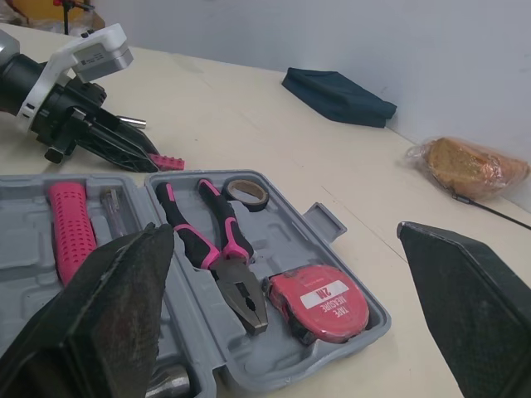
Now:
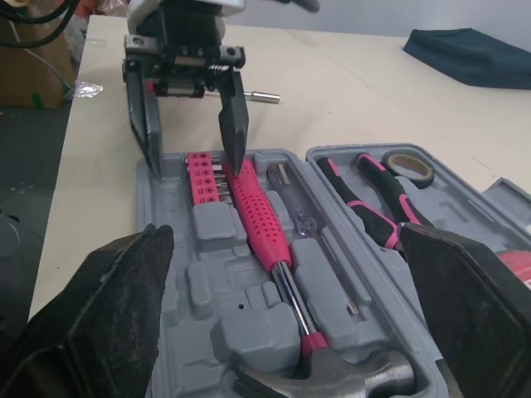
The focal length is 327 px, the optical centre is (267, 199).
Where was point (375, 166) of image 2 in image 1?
[211, 191]
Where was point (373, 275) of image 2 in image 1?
[175, 295]
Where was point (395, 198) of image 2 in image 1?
[222, 221]
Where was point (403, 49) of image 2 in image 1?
[282, 84]
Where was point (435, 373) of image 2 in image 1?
[208, 380]
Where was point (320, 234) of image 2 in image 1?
hidden
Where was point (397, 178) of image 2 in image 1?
[230, 202]
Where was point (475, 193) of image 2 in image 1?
[297, 216]
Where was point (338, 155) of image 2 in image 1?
[180, 180]
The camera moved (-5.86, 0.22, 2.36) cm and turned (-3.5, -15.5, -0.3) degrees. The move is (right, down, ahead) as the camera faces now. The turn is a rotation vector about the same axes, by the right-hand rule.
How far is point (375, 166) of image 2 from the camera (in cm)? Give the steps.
In image 1: (211, 191)
Lens distortion: small
With the camera's turn undone = (211, 191) rotated by (3.5, 15.5, 0.3) degrees = (300, 171)
Disparity in x = 300 - 375 = -75 px
Pixels from centre = 300 - 267 = 33 px
Depth = (focal length × move right - pixels from centre × move ahead) / disparity = (327 × (-5.86) - 33 × 2.36) / (-75) = (-1916.22 - 77.88) / (-75) = -1994.1 / (-75) = 26.6 cm
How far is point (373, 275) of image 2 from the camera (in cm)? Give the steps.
In image 1: (175, 295)
Lens distortion: small
With the camera's turn undone = (175, 295) rotated by (3.5, 15.5, 0.3) degrees = (266, 270)
Disparity in x = 266 - 373 = -107 px
Pixels from centre = 266 - 267 = -1 px
Depth = (focal length × move right - pixels from centre × move ahead) / disparity = (327 × (-5.86) - (-1) × 2.36) / (-107) = (-1916.22 - (-2.36)) / (-107) = -1913.86 / (-107) = 17.9 cm
